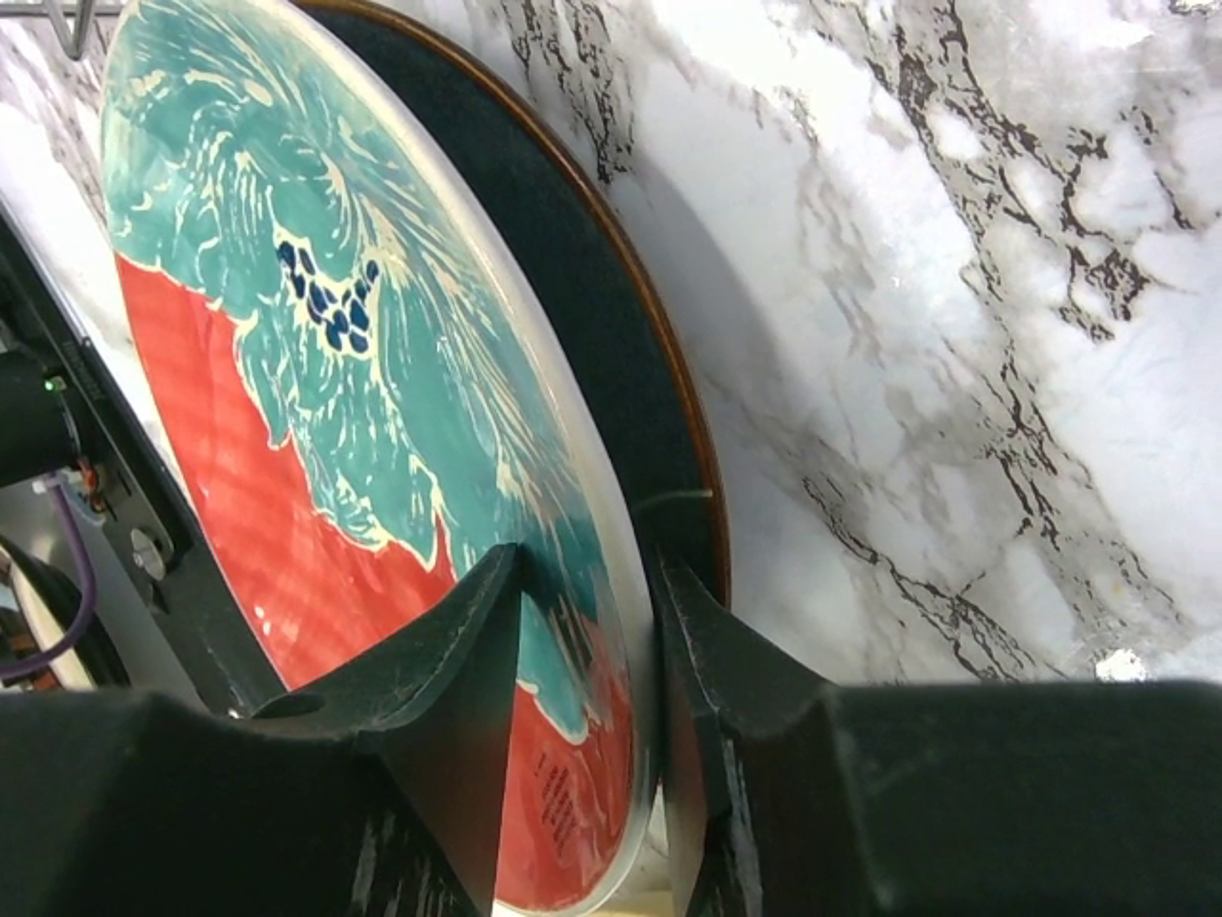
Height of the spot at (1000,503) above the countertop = 0.0 cm
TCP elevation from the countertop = 3.1 cm
